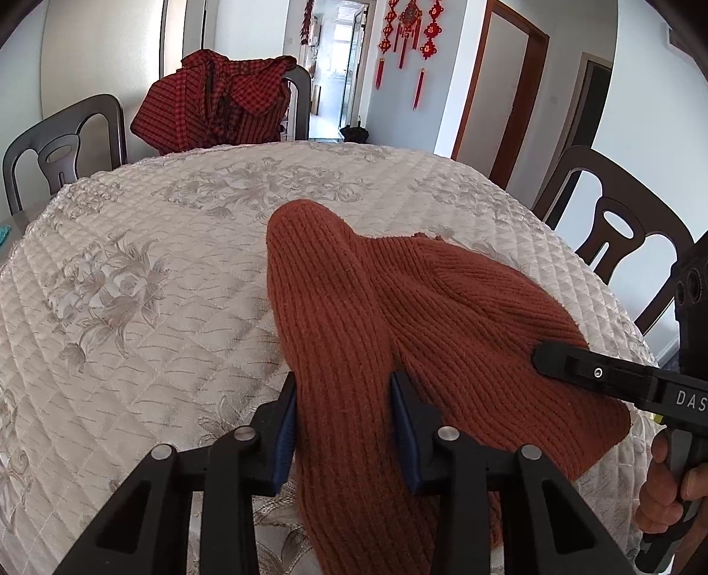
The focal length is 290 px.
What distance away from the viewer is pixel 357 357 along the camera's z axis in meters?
0.111

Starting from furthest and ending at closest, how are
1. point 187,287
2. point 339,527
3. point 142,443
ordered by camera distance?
point 187,287, point 142,443, point 339,527

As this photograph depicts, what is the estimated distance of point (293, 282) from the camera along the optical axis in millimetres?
138

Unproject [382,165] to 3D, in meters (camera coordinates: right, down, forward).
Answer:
(0.044, -0.188, 0.409)

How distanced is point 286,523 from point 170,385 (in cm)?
9.2

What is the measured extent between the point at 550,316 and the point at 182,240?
0.905ft

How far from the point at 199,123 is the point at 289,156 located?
1.176 feet

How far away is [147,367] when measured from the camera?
127 mm

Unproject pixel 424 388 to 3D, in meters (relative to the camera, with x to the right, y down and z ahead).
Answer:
(0.030, 0.042, 0.112)

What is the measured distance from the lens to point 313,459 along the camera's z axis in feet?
0.287

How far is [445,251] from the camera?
17.6cm

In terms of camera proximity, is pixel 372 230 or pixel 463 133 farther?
pixel 463 133

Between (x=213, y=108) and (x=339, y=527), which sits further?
(x=213, y=108)

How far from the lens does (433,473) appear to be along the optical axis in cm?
6.1

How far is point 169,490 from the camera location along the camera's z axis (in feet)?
0.145

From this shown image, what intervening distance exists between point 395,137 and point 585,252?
2.433 meters

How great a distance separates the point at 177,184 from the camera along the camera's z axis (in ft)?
0.970

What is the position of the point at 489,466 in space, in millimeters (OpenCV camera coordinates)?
(38, 49, 61)

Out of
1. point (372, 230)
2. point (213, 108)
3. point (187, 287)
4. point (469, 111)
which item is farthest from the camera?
point (469, 111)

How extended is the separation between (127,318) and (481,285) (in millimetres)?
226

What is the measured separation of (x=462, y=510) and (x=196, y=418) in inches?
4.88

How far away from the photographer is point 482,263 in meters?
0.168

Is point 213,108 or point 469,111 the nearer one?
point 213,108
